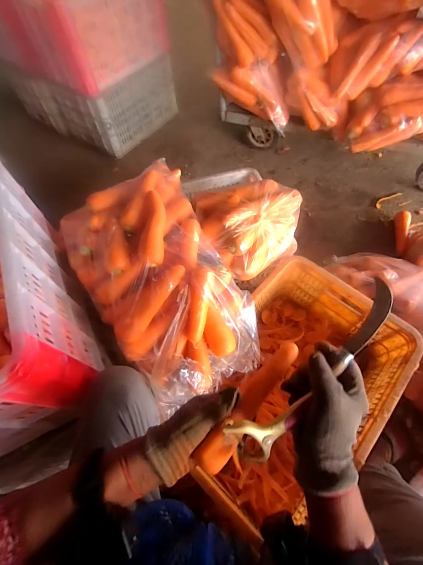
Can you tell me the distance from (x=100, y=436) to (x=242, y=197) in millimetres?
532

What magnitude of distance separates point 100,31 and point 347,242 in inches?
46.93

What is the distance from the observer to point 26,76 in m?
1.224

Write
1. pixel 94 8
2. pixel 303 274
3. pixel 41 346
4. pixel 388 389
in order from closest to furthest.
pixel 41 346 → pixel 388 389 → pixel 303 274 → pixel 94 8

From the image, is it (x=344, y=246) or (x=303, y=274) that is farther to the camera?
(x=344, y=246)

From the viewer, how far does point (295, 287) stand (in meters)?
0.803

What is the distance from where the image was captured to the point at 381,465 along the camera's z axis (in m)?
0.595

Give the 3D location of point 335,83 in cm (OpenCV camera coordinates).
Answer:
(42.6, -68.0, 94.2)

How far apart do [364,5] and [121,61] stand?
868 mm

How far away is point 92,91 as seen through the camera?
1.086m

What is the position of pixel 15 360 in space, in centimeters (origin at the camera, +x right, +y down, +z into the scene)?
(-22.3, 8.8, 31.3)

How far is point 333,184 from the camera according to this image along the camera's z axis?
1.266 m

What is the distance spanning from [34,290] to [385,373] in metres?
0.750

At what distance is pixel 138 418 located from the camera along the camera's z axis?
17.92 inches

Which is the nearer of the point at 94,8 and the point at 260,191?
the point at 260,191

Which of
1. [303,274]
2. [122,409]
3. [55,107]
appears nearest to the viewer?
[122,409]

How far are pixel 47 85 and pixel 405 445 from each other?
6.227 feet

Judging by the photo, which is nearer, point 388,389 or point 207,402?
point 207,402

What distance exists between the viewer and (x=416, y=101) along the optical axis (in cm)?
84.9

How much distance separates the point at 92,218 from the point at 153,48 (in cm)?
107.7

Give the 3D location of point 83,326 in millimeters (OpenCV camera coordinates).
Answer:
(-280, 96, 601)

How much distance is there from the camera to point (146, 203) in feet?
1.930

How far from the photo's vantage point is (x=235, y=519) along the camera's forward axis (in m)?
0.445
